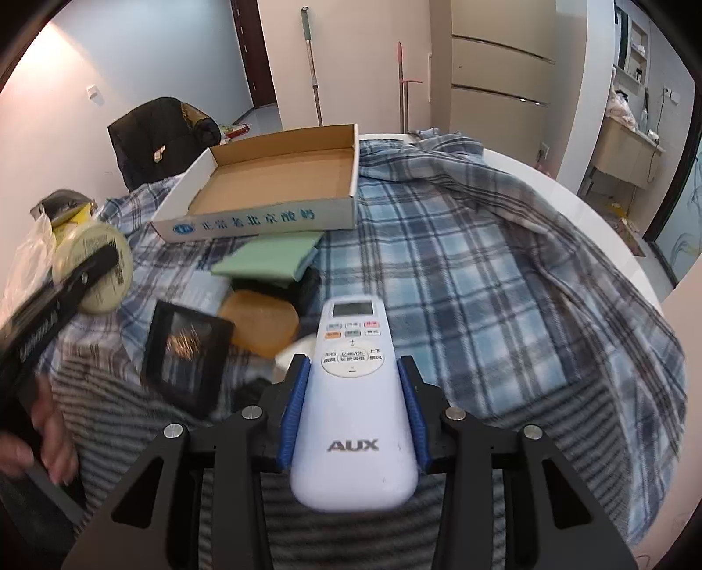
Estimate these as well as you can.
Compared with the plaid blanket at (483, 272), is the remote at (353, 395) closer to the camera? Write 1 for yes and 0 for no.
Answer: 1
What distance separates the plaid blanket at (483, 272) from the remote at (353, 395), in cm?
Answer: ~16.8 centimetres
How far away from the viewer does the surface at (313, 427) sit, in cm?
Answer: ~8.8 centimetres
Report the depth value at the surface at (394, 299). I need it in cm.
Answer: ~20.4 centimetres
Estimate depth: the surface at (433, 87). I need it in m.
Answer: ~1.123 metres
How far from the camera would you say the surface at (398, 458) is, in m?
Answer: ~0.074 metres
